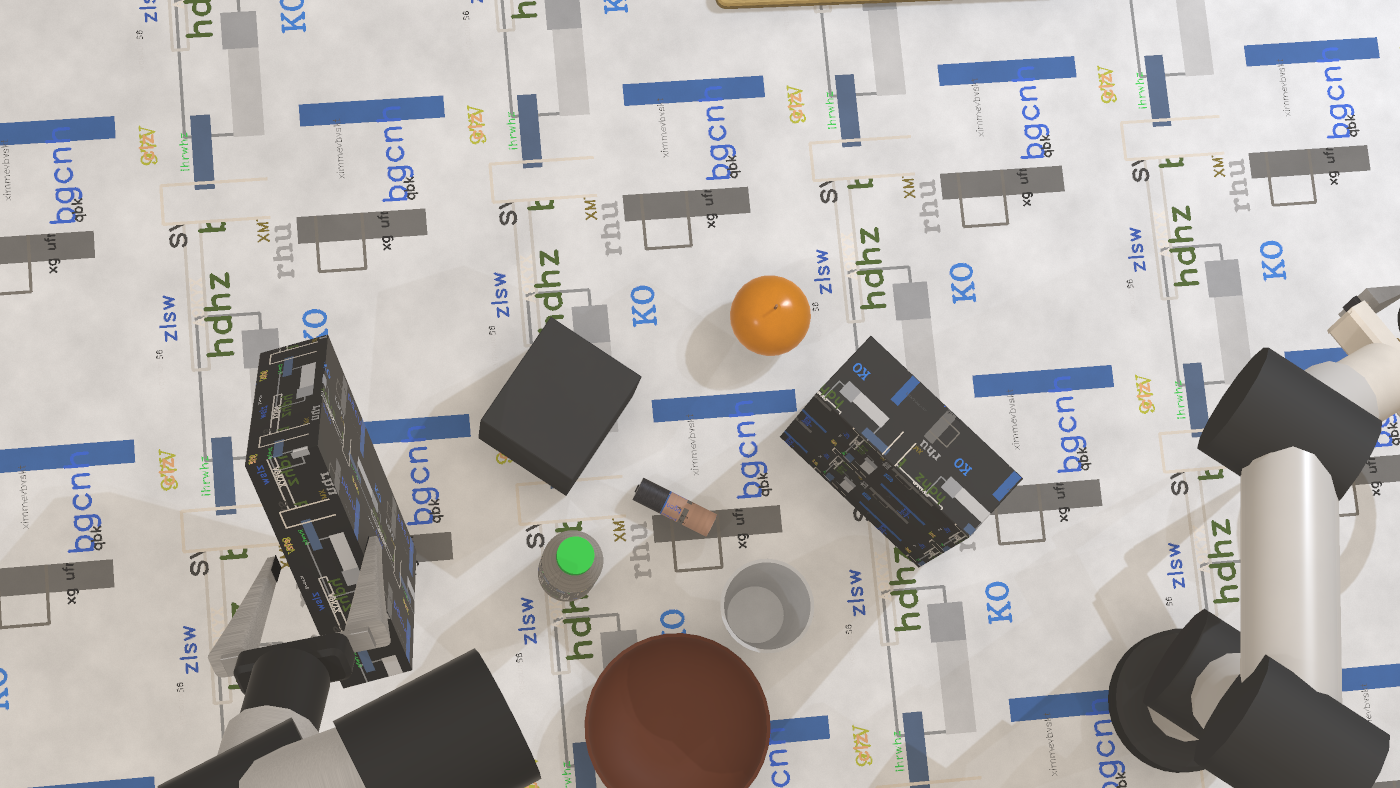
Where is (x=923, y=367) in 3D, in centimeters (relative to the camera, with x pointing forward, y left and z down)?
(231.7, -19.3, -2.3)

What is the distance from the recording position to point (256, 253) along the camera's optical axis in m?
2.275

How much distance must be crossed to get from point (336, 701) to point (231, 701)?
86mm

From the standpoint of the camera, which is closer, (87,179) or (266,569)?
(266,569)

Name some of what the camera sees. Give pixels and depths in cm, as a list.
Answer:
- box (329, 497): 200.0 cm

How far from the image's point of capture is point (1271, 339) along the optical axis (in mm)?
2353

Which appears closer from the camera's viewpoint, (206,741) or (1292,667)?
(1292,667)

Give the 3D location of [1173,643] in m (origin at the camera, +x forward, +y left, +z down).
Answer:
(2.179, -0.385, 0.203)

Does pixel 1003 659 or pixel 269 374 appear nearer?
pixel 269 374

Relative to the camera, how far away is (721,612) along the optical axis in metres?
2.179

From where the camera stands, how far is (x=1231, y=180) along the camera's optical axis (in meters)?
2.375

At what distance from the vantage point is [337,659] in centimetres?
192.3

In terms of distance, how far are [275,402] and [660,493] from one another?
0.366 meters

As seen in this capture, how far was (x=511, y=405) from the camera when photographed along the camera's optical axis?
7.146 ft

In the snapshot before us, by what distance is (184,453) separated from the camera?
2240 millimetres

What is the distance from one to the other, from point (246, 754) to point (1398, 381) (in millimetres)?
907

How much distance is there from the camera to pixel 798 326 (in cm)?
225.6

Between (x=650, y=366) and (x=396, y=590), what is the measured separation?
12.69 inches
